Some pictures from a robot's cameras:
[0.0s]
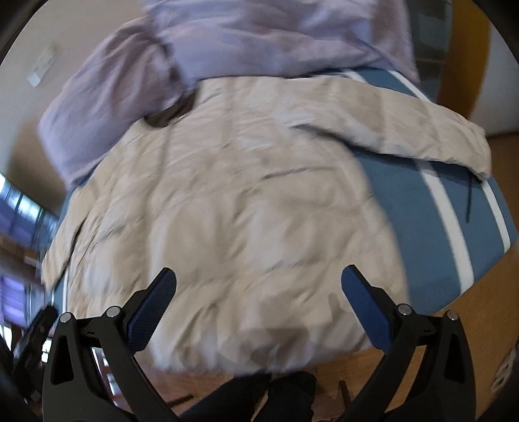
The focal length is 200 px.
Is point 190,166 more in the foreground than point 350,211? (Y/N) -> N
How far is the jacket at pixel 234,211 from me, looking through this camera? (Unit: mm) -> 230
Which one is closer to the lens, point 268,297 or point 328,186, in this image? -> point 268,297
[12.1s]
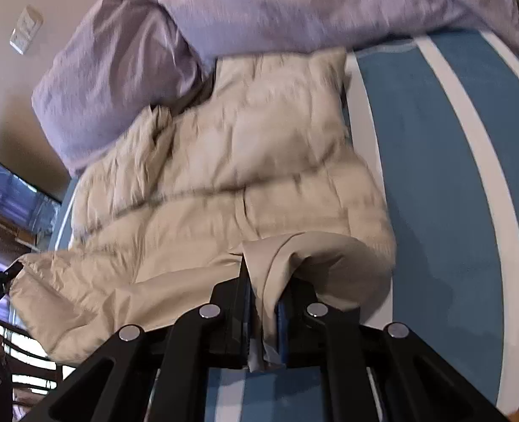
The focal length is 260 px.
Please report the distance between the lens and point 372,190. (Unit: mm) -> 234
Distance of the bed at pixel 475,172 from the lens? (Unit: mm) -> 211
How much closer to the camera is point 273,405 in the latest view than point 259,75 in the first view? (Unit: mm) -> 178
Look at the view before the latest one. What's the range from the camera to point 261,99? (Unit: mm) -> 356
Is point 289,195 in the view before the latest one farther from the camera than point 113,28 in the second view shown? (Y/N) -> N
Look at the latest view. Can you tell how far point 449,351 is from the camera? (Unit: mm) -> 162
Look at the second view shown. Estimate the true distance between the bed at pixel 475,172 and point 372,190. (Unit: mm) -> 131
